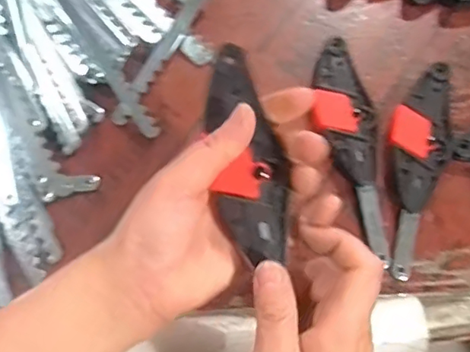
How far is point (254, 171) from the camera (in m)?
0.296
